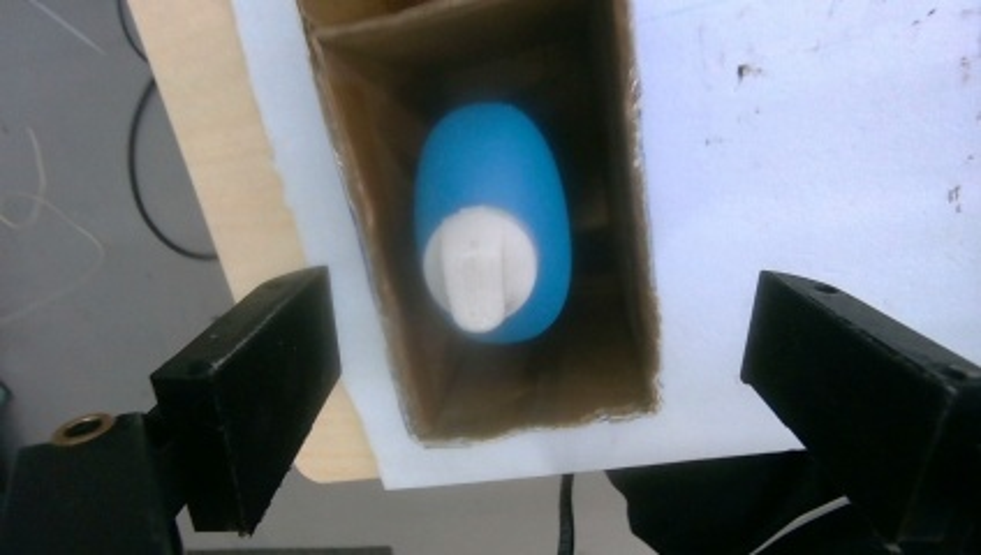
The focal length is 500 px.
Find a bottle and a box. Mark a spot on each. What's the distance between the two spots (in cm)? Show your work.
Bottle: at (493, 220), depth ≈ 14.1 cm
Box: at (521, 422), depth ≈ 19.4 cm
Gap across the image ≈ 7.3 cm
Depth gap = 19.4 - 14.1 = 5.3 cm
Total distance = √(gap across the image² + depth gap²) = √(7.3² + 5.3²) = 9.0 cm
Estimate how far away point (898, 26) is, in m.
0.274
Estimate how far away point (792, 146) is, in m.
0.298
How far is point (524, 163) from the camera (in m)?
0.161
